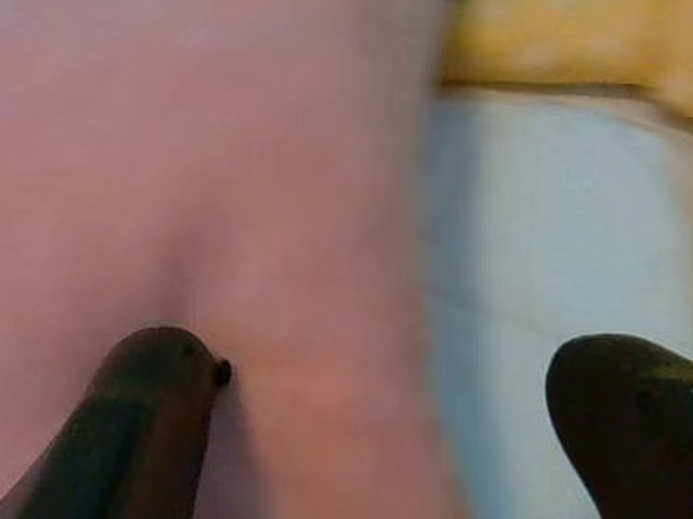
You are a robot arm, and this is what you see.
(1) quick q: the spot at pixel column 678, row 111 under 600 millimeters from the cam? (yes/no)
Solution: yes
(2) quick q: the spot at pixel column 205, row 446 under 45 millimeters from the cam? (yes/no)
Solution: no
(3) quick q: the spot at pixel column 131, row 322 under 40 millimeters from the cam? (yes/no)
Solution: no
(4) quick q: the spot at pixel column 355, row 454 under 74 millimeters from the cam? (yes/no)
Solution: no
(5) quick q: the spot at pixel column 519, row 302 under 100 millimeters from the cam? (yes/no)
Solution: no
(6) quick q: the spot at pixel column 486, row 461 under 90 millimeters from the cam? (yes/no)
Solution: no
